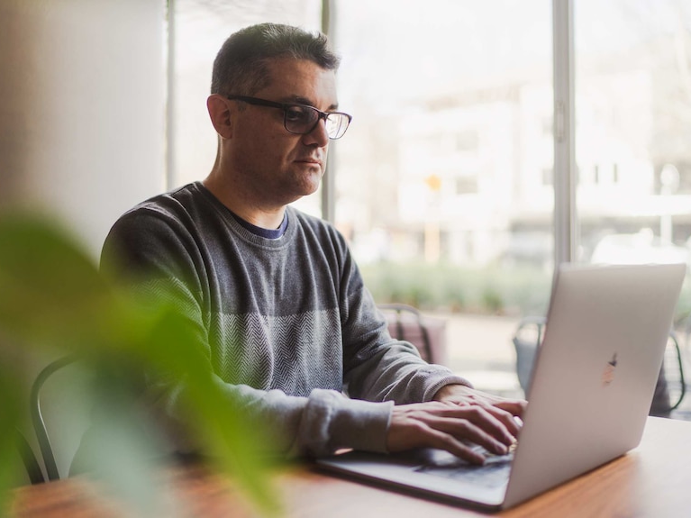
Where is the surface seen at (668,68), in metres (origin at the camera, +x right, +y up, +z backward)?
(1.15, 0.68, -2.50)

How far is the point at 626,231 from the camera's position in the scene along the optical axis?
8.47ft

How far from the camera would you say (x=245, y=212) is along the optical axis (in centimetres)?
155

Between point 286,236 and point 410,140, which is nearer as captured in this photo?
point 286,236

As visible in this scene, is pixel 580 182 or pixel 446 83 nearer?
pixel 580 182

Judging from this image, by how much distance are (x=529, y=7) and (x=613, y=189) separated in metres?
0.80

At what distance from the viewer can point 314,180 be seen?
157 centimetres

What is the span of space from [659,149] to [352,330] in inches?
60.4

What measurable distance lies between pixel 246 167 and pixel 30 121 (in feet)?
1.90

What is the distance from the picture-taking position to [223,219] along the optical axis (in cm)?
149

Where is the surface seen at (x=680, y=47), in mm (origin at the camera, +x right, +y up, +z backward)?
(1179, 745, -2468)

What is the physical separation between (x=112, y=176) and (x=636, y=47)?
1.89m

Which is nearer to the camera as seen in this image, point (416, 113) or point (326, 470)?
point (326, 470)

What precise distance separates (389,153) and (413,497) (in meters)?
2.59

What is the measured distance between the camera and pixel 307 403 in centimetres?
97

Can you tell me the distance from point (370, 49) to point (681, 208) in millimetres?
1509

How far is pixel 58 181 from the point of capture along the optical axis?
1.78 m

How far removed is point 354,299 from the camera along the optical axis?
166 centimetres

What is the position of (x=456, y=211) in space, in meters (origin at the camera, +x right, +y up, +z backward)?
(0.49, 0.21, -3.11)

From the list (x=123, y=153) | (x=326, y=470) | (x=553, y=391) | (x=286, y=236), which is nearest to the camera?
(x=553, y=391)

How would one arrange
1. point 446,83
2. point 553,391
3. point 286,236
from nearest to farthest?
point 553,391 < point 286,236 < point 446,83

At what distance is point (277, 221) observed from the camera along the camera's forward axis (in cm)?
162

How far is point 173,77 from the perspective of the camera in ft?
13.0
